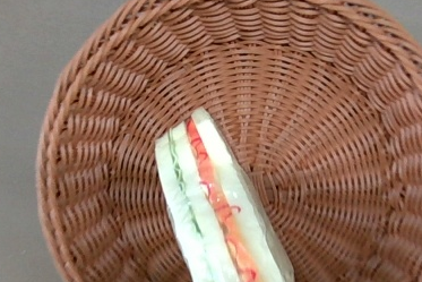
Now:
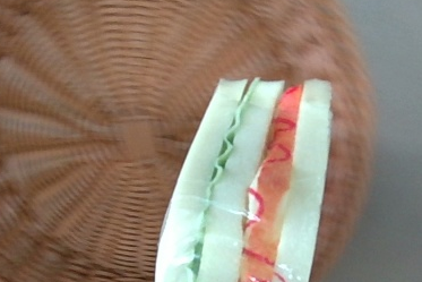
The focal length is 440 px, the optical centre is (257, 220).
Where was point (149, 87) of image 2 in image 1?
[256, 147]
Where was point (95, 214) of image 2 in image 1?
hidden
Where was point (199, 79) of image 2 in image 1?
[300, 134]
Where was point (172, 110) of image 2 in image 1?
[277, 163]
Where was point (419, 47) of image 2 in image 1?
out of view
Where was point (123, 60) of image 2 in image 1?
[231, 127]
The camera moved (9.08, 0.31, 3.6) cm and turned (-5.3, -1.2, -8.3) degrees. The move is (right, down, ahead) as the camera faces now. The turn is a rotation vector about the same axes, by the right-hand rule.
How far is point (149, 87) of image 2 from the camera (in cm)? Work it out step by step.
Match in image 1: (256, 147)
Lens distortion: small
Without the rotation = (256, 147) rotated by (5.3, 1.2, 8.3) degrees = (279, 106)
Shift in x = 279 − 149 = 130 px
Pixels from centre = 279 − 257 = 22 px
Depth = (focal length × move right − pixels from centre × move ahead) ÷ shift = (440 × 9.08 − 22 × 3.6) ÷ 130 = (3995.2 − 79.2) ÷ 130 = 3916 ÷ 130 = 30.1 cm
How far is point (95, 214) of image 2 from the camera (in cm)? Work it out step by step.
Match in image 1: hidden, so can't triangulate
Depth ≈ 33.1 cm
